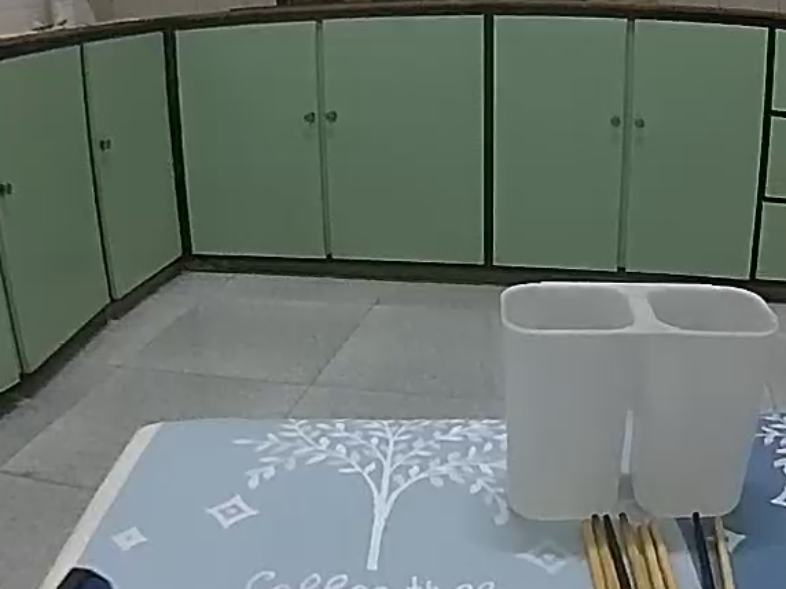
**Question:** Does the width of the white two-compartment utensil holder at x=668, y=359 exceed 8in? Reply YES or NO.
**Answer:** NO

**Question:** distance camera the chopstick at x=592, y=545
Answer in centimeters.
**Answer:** approximately 45.3cm

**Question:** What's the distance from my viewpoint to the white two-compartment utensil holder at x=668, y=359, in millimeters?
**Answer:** approximately 437mm

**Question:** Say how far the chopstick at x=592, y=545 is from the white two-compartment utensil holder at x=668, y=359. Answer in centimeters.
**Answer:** approximately 11.2cm

